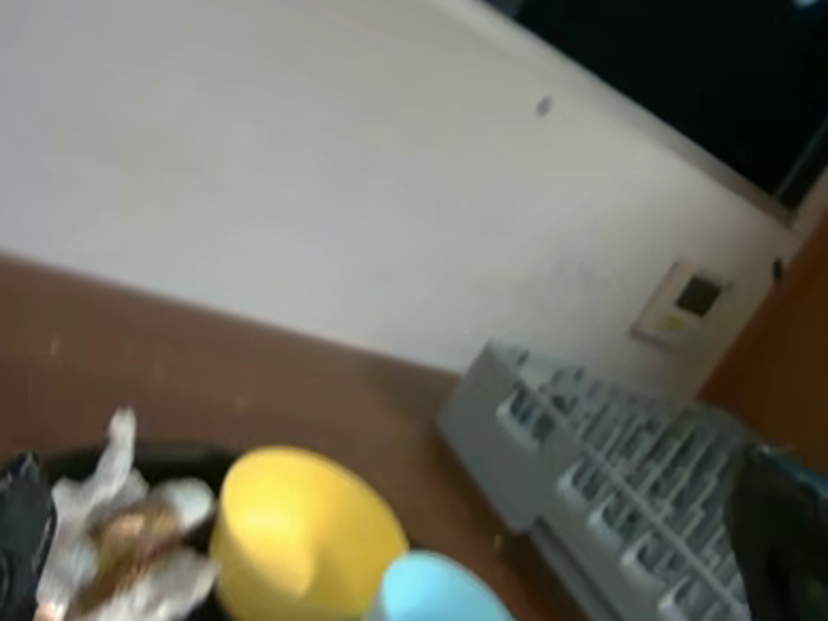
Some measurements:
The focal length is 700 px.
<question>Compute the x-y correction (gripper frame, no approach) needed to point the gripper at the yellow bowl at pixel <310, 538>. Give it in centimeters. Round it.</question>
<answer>left by 5 centimeters, then down by 29 centimeters</answer>
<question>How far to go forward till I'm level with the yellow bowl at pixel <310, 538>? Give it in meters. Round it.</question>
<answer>0.24 meters</answer>
